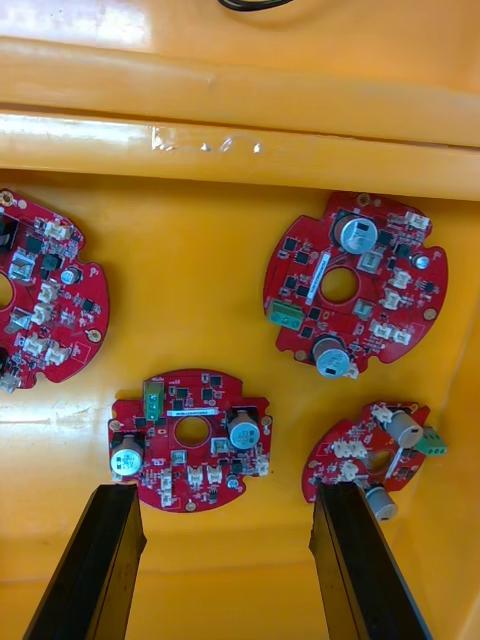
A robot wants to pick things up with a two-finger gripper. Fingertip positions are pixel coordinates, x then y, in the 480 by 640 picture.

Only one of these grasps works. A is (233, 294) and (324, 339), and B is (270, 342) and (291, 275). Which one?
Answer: B

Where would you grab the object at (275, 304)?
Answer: [[273, 338], [293, 282]]

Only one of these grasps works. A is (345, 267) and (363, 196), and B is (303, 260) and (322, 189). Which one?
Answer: A

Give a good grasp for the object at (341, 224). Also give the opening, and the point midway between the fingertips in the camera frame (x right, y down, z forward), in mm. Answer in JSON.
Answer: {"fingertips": [[331, 268], [373, 195]], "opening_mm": 38, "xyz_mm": [57, -36, 184]}

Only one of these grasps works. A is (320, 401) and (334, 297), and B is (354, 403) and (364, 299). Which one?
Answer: A

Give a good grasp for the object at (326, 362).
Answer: [[294, 367], [362, 336]]

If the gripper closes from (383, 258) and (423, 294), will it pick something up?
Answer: Yes

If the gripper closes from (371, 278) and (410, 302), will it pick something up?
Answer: Yes

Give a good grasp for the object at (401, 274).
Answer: [[381, 261], [422, 293]]

